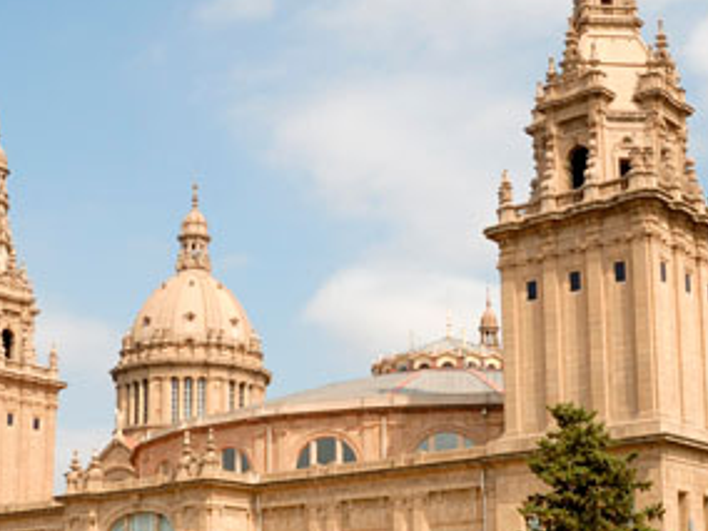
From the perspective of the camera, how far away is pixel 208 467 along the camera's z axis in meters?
74.3

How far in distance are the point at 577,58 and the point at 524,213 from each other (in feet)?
24.9

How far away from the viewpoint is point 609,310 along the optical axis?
63.0 metres

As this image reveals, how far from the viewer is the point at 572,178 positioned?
221ft

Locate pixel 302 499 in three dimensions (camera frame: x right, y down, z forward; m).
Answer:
(-2.56, 11.75, 73.43)

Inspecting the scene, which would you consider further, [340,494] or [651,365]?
[340,494]

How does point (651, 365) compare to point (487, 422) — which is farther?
point (487, 422)

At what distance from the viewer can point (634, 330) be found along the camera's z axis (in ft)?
204

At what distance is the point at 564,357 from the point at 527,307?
327cm

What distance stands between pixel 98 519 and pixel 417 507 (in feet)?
65.1

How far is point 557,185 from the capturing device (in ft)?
219

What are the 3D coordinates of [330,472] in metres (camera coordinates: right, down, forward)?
(-1.16, 10.17, 72.03)

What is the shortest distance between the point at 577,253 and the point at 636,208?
352 centimetres

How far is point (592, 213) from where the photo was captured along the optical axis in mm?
64402

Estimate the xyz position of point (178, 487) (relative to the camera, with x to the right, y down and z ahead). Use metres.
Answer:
(-8.94, 11.29, 74.44)

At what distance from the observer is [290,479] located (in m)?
73.6

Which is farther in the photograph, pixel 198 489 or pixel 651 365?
pixel 198 489

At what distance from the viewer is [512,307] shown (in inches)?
2634

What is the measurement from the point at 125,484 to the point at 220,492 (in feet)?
21.3

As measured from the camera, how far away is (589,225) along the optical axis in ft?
212

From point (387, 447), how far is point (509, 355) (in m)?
14.8
